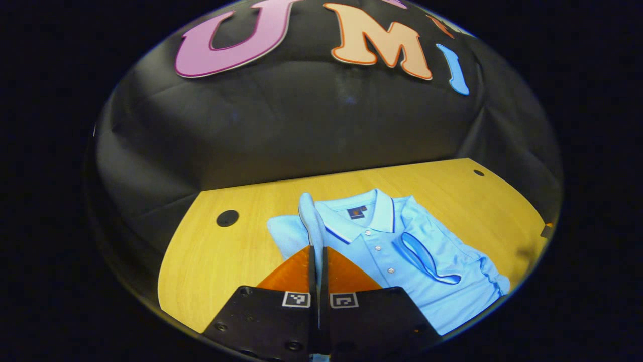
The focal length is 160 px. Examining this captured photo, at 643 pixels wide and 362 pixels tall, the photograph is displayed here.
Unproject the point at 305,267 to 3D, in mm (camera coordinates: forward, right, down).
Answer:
(101, -11, 67)

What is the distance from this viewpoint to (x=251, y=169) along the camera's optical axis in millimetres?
371

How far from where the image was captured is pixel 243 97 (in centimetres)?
26.2

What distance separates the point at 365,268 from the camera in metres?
0.19

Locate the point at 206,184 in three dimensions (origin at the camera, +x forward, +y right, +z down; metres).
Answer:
(0.362, -0.317, 0.000)

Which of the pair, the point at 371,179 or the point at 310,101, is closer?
the point at 310,101

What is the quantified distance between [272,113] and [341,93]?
159mm

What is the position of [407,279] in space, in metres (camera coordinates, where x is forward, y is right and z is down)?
(0.159, 0.116, 0.145)

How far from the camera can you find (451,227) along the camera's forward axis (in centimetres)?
22.2

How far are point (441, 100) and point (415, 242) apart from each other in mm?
481

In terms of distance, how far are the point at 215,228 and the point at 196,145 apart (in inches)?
8.93

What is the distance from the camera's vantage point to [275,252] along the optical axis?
219 mm

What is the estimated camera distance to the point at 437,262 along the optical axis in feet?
0.52

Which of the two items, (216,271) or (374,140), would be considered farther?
(374,140)

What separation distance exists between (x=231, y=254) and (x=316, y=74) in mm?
418

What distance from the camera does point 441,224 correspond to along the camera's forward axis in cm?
22.7

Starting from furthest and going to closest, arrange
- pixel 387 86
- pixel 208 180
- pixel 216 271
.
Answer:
1. pixel 208 180
2. pixel 387 86
3. pixel 216 271

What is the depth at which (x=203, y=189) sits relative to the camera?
0.37 meters

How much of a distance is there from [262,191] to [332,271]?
12.52 inches

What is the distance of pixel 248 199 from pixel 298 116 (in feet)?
0.78

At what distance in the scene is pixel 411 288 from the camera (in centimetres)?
14.3

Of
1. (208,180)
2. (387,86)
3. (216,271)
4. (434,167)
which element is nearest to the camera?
(216,271)
